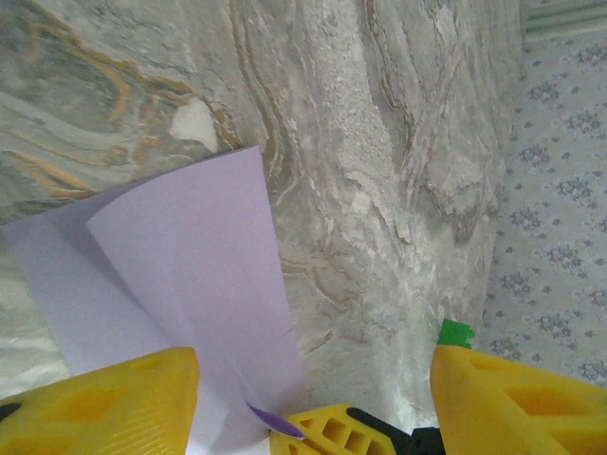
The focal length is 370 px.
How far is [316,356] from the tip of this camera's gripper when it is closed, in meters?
0.141

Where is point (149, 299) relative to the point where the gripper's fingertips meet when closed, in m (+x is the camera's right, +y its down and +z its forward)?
(-0.059, -0.009, 0.042)

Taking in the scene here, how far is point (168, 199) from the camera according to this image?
0.136 meters

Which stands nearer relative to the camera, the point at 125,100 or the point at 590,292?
the point at 125,100

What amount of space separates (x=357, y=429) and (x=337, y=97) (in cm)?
18.1

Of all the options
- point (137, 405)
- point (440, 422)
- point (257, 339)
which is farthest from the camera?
point (257, 339)

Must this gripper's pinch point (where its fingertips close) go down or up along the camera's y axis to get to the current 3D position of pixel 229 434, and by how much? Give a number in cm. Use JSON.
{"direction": "down", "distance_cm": 6.3}

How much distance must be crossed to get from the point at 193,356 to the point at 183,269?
0.193 feet

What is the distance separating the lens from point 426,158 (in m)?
0.329

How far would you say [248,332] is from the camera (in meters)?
0.177

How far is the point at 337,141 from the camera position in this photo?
218 mm

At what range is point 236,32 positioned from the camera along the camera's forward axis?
151 millimetres

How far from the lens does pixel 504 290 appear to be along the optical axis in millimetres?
651

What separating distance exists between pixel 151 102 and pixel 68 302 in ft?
0.230

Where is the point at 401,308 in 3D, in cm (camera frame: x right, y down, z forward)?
(8.2, 7.0, 32.5)

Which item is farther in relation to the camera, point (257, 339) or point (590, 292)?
point (590, 292)

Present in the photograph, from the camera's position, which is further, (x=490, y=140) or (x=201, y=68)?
(x=490, y=140)

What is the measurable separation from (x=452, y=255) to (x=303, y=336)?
0.276 metres

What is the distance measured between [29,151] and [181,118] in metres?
0.050

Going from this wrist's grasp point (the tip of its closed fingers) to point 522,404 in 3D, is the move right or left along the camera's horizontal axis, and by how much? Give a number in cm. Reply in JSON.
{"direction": "right", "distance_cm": 4.0}

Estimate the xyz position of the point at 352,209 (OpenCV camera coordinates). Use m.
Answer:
(0.028, -0.012, 0.239)

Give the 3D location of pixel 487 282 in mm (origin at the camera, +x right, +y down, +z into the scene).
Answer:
(286, 86, 592)

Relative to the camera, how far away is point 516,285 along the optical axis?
0.641m

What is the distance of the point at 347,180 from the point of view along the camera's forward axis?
231 mm

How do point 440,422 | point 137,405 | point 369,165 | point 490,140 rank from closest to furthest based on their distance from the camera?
1. point 137,405
2. point 440,422
3. point 369,165
4. point 490,140

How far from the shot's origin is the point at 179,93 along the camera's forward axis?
0.134 meters

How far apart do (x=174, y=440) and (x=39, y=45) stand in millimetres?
107
